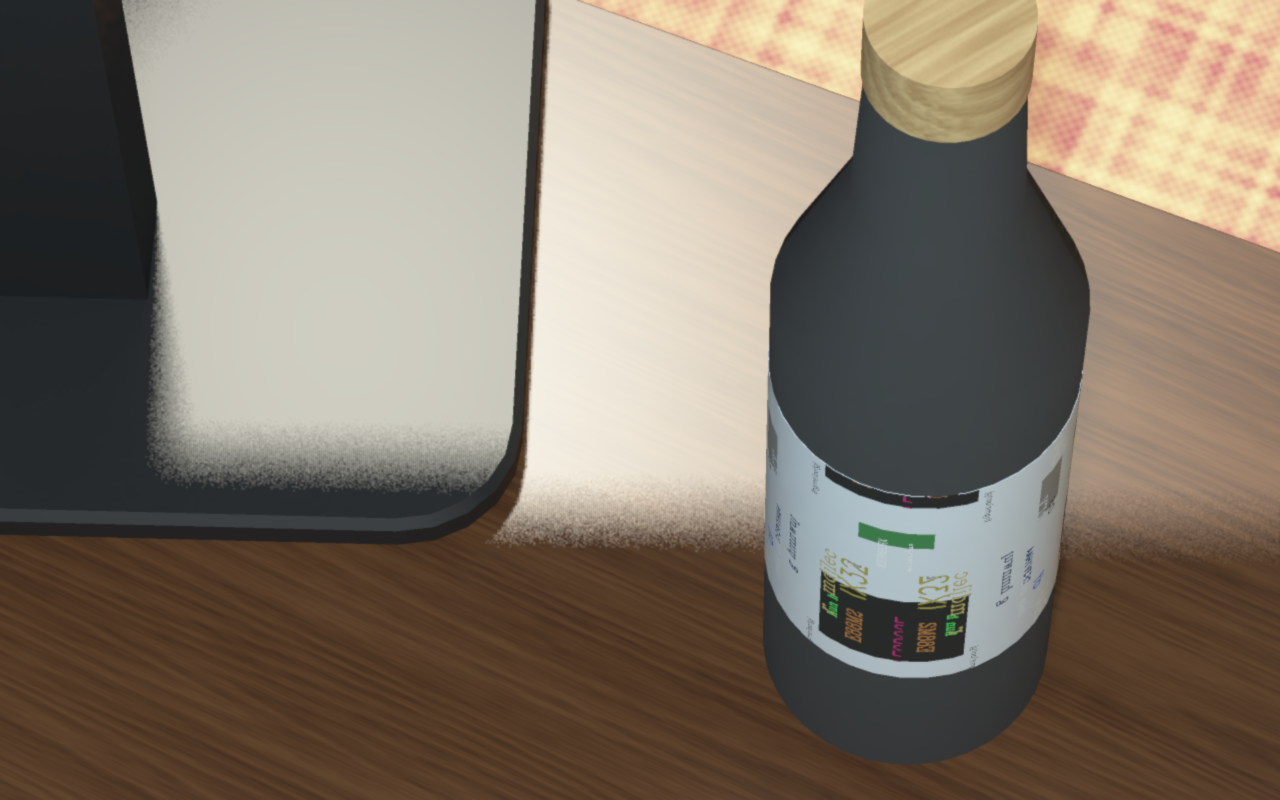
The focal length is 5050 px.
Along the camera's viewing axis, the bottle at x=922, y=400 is 92 cm out.
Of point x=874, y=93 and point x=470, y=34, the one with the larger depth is point x=470, y=34.
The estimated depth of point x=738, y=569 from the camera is 107 cm.
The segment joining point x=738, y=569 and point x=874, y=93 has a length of 22 cm.
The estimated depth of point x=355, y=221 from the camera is 110 cm.
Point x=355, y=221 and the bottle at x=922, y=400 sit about 22 cm from each other.
